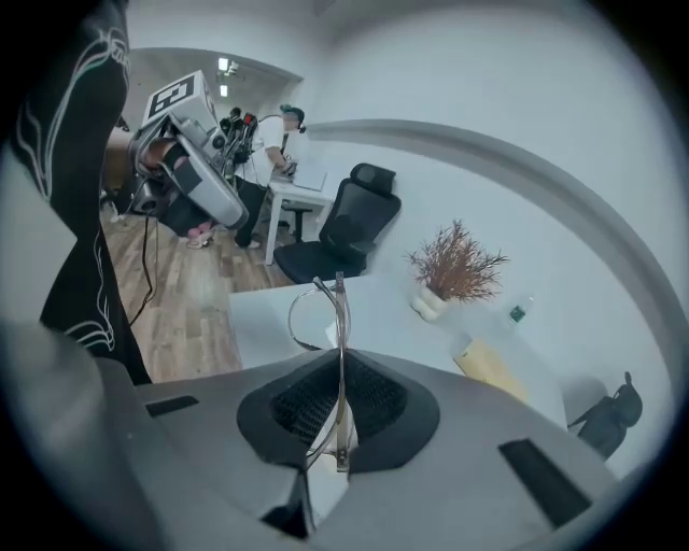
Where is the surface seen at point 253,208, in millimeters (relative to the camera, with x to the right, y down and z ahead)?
(-863, -609, 1386)

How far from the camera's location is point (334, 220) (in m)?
1.284

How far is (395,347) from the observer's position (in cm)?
32.1

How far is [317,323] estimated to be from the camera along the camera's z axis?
30.8 centimetres

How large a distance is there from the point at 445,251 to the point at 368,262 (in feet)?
3.107

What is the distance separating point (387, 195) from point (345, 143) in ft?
2.886

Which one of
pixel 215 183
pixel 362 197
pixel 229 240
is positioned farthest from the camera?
pixel 229 240

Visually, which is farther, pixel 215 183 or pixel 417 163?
pixel 417 163

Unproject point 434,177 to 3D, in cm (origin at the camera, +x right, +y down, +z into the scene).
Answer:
(55.7, -58.1, 83.9)

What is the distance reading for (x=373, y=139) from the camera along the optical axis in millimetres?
1136

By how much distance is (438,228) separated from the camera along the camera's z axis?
0.873 metres

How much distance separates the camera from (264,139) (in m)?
1.039

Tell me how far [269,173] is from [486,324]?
1.839m

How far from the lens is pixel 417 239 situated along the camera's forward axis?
0.986 meters

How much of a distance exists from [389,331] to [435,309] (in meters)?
0.159

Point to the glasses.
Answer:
(338, 311)

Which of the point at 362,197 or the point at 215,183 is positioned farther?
the point at 362,197

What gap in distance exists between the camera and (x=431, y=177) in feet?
2.805

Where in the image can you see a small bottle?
(517, 311)
